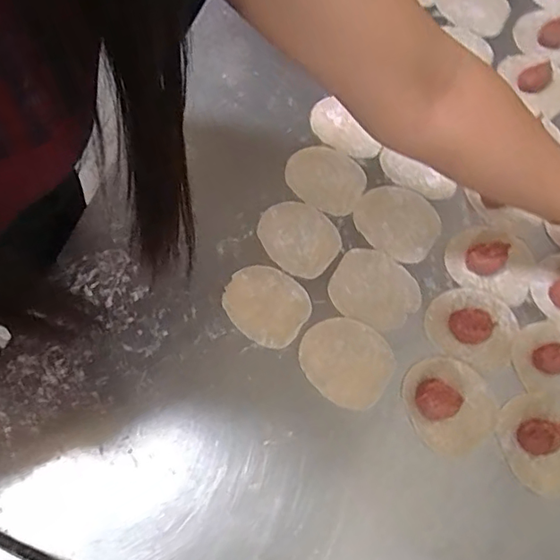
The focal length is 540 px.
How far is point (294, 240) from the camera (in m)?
0.526
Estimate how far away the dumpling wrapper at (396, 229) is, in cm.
54.1
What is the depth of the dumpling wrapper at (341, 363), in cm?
48.5
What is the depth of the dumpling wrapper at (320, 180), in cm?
55.3
